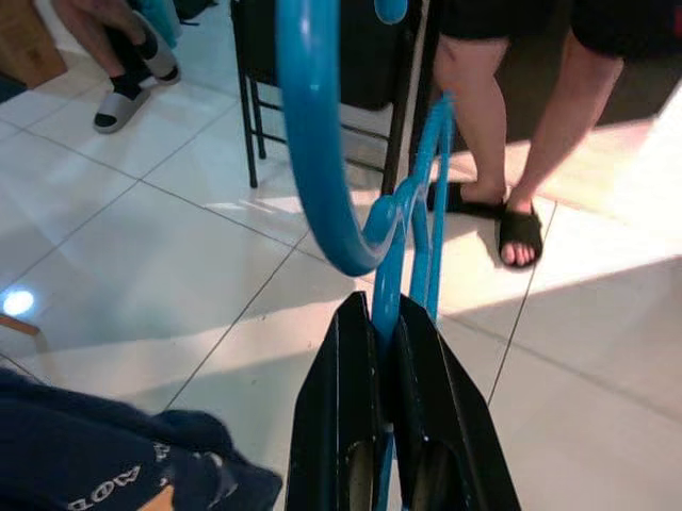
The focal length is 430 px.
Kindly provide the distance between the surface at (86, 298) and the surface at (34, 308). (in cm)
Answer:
12.4 centimeters
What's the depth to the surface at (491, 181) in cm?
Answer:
107.3 centimeters
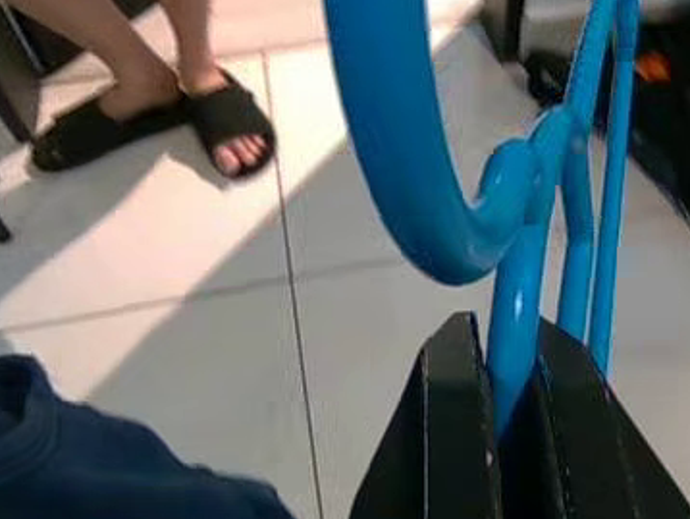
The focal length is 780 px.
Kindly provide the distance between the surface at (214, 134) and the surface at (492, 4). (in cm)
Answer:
50.8 centimeters
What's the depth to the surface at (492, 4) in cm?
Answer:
128.3 centimeters
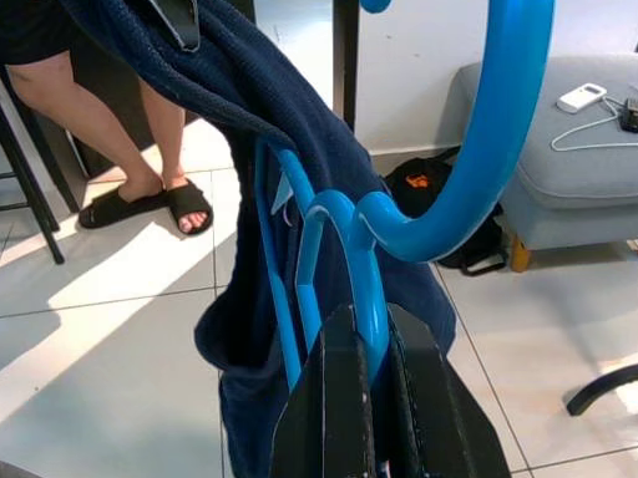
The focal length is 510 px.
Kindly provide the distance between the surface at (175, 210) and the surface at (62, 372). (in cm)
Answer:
48.6 centimeters
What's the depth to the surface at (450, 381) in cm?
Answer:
7.7 centimeters
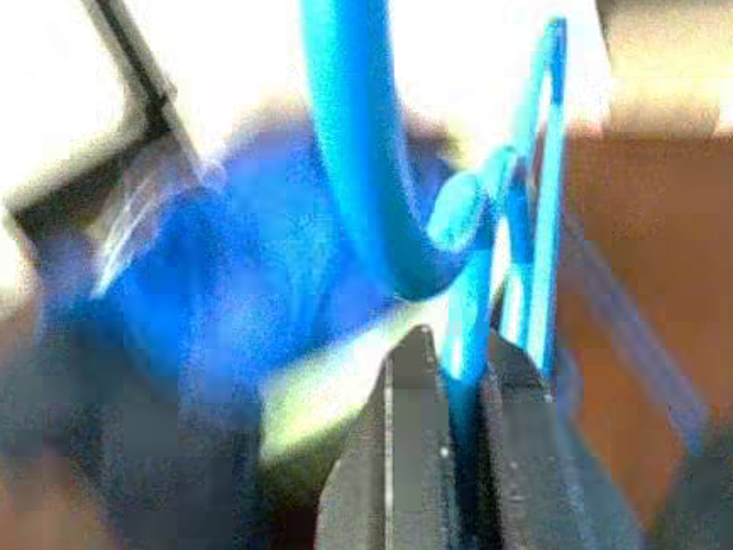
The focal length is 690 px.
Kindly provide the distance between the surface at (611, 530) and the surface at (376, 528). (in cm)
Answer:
2.4 centimeters
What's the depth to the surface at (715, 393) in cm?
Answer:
34.7 centimeters
